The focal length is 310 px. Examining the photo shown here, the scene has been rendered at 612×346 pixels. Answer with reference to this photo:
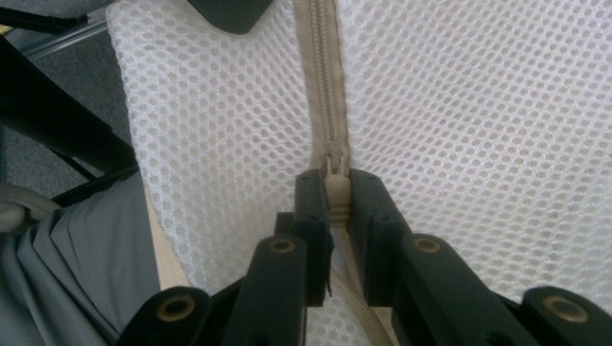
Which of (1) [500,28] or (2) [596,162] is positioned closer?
(2) [596,162]

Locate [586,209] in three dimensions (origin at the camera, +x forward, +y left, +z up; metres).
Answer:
(0.101, -0.092, -0.012)

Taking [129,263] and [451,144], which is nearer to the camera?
[451,144]

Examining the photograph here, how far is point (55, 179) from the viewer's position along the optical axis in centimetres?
86.9

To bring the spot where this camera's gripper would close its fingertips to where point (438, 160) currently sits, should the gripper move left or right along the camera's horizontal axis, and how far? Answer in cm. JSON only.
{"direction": "right", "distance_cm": 3.8}

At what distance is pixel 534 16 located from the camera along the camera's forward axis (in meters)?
0.13

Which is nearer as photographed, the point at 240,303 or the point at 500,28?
the point at 240,303

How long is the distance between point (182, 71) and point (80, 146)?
28.5cm

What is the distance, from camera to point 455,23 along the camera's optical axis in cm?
12.3

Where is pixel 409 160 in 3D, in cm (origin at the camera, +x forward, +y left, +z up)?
(11.3, -3.8, 0.5)

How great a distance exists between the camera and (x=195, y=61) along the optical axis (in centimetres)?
10.6

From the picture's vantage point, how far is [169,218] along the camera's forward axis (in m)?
0.10

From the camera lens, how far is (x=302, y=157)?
116 millimetres

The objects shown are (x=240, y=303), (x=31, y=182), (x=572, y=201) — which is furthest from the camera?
(x=31, y=182)

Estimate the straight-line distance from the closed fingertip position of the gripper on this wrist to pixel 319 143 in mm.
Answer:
20

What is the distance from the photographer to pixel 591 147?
9.9 cm

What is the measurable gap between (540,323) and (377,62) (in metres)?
0.09

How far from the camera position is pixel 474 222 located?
0.10 metres

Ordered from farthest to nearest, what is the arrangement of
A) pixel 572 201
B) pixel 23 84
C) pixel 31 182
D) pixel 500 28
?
1. pixel 31 182
2. pixel 23 84
3. pixel 500 28
4. pixel 572 201

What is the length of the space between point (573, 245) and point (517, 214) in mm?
17

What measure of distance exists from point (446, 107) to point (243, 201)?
82mm

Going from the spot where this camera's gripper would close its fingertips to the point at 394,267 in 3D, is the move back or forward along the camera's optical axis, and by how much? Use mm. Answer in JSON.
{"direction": "back", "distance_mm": 39}

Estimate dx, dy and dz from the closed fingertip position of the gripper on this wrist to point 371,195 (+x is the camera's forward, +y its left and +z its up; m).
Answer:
(-0.027, -0.009, 0.002)

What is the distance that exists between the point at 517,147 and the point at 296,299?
101mm

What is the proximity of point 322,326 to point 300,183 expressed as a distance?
0.04 metres

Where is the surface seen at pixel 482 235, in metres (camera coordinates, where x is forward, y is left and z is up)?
(0.099, -0.057, -0.020)

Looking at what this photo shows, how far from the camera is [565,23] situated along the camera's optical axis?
0.13m
